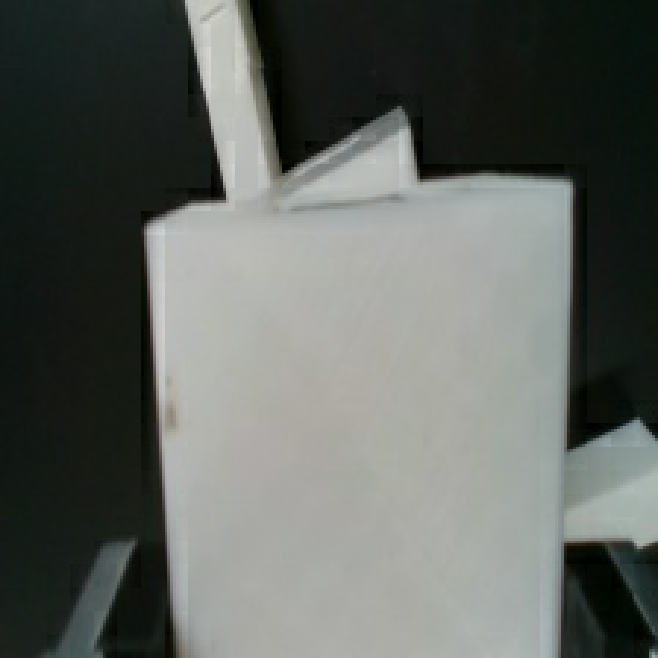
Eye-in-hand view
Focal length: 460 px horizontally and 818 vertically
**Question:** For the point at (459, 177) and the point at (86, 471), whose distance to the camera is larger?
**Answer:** the point at (86, 471)

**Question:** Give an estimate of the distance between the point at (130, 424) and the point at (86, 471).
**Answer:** 3.2 centimetres

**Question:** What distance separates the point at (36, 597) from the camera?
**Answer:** 27.4 centimetres

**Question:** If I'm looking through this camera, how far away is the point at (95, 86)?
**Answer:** 23.1 centimetres

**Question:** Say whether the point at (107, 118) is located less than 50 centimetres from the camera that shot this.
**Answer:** yes

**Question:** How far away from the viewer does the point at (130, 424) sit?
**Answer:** 25.5 centimetres

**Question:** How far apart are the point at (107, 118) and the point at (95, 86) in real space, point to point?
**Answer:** 1.0 centimetres

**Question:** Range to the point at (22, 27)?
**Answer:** 22.9 centimetres

